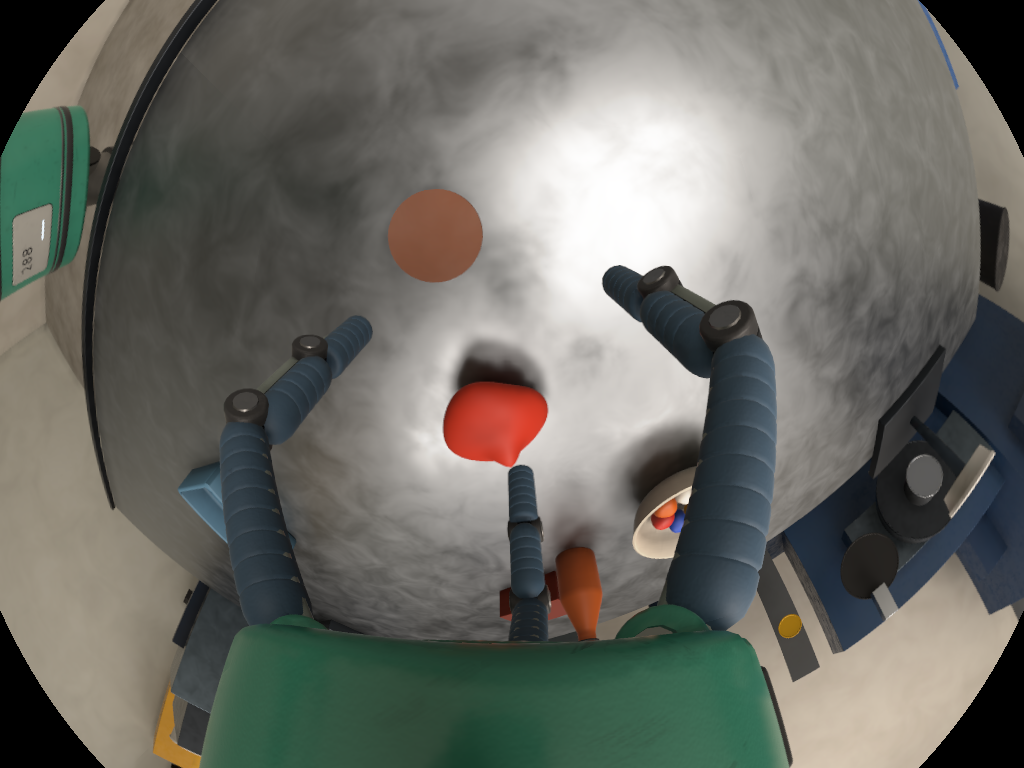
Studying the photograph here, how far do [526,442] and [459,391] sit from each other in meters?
0.068

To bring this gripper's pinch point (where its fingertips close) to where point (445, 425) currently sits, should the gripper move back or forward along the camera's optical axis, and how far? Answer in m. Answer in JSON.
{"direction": "forward", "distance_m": 0.083}

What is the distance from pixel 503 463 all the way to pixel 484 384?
0.061 metres

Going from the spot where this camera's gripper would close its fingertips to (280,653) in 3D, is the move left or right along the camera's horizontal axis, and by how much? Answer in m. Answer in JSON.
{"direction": "left", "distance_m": 0.016}

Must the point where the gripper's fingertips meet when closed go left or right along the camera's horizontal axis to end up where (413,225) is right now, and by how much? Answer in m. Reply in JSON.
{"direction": "left", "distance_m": 0.061}

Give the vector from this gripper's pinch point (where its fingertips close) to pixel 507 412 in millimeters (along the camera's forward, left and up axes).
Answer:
(69, -4, -27)

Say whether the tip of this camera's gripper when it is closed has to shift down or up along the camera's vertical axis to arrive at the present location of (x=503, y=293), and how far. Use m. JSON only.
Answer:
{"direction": "up", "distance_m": 0.060}

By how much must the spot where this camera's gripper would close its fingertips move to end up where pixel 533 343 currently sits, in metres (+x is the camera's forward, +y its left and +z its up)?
(0.097, -0.024, 0.025)

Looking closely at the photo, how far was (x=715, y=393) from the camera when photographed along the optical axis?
60 millimetres

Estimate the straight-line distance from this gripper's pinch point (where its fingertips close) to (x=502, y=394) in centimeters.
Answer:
7.1

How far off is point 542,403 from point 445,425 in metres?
0.076

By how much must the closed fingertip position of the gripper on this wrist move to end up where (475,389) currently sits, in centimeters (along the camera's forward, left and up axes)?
(7.0, 1.9, -1.1)

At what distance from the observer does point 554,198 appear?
0.207m

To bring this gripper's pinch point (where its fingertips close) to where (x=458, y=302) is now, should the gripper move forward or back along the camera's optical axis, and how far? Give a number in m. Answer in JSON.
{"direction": "forward", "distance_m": 0.078}

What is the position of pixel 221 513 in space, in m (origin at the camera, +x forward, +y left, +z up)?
(0.374, 0.470, -0.210)

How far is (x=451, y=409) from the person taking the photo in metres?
0.241

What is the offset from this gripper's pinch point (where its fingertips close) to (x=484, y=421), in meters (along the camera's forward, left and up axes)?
(0.068, 0.012, -0.033)

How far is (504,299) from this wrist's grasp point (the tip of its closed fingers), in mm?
96

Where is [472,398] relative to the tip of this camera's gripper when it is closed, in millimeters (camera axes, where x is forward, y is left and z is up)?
(67, 20, -17)

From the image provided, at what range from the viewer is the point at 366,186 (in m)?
0.196
